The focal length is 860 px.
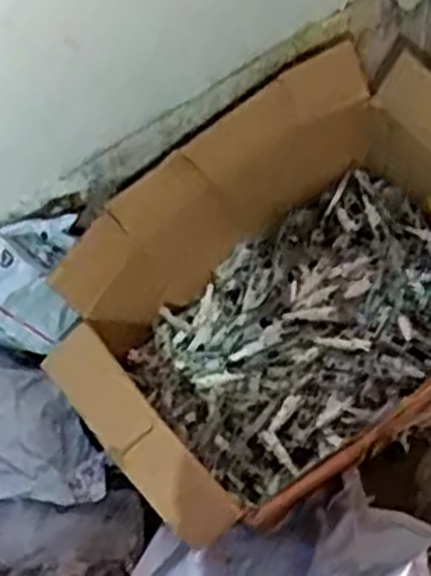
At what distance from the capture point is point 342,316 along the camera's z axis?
999mm

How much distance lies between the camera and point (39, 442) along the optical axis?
0.943 meters

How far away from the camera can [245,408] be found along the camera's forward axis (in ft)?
3.298

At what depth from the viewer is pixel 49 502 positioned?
943 millimetres

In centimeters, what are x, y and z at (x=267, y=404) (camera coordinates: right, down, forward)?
(6.1, 13.7, 99.9)

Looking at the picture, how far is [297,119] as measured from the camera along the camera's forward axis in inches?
38.67

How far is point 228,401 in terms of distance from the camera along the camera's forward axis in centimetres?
100.8

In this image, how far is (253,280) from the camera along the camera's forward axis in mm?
1042

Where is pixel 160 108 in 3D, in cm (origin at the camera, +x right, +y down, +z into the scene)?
(-6.0, -19.8, 98.5)

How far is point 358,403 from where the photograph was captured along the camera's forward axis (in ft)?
3.124

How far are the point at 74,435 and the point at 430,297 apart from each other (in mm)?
444

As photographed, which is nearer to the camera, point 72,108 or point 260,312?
point 72,108

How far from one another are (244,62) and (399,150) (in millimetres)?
201

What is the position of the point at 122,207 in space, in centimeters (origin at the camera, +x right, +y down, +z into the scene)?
(-9.7, -8.3, 92.5)

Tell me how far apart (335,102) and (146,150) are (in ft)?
0.723

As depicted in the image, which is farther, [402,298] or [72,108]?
[402,298]

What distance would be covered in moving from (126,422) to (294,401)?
0.703 feet

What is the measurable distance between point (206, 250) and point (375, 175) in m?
0.230

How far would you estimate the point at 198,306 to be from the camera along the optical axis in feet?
3.499

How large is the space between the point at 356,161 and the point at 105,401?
42.4cm

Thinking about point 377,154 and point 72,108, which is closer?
point 72,108
